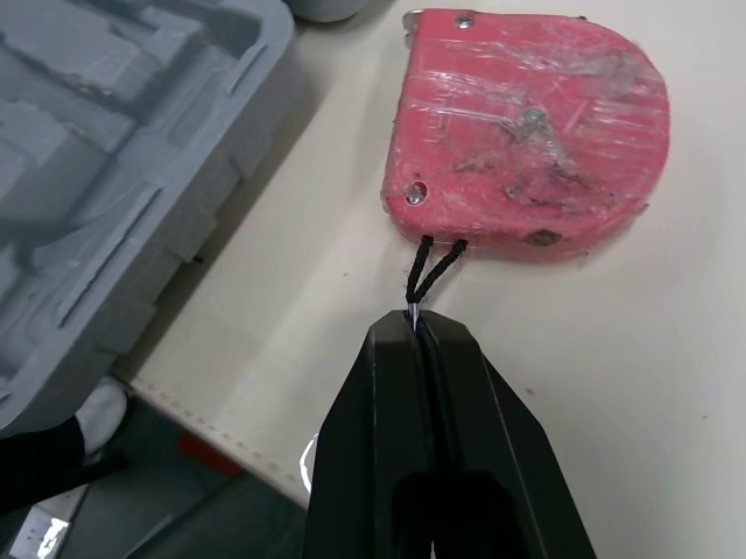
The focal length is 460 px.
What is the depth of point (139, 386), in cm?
10.4
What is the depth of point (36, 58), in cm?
12.4
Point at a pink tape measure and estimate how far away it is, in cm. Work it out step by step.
Pixel: (529, 128)
Opposite edges: (395, 117), (667, 154)
Size in the image = sqrt((667 - 395)^2 + (154 - 117)^2) = 275 px
Real size: about 5.7 cm
Depth = focal length * real size / size in the image = 460 * 5.7 / 275 = 9.5 cm
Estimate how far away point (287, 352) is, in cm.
10.1
